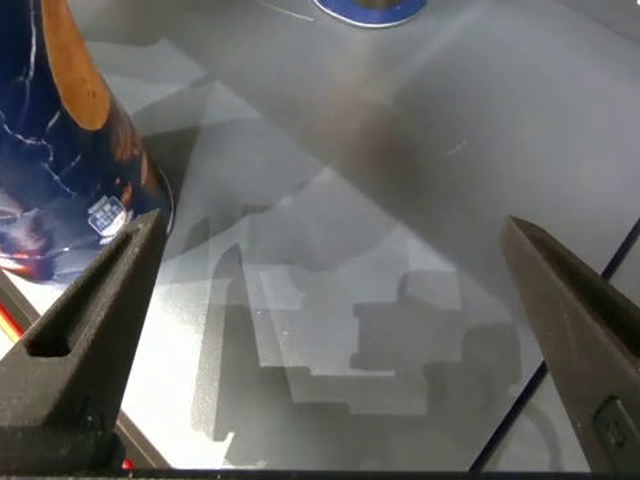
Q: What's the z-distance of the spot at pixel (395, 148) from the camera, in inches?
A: about 8.1 in
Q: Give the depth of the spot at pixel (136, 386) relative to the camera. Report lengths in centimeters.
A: about 16.0 cm
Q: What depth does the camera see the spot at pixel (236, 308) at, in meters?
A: about 0.174 m
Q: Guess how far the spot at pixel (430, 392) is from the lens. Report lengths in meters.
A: about 0.167 m
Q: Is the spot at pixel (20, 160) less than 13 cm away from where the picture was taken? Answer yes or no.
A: yes
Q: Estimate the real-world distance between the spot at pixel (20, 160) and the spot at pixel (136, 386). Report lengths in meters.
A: about 0.094 m
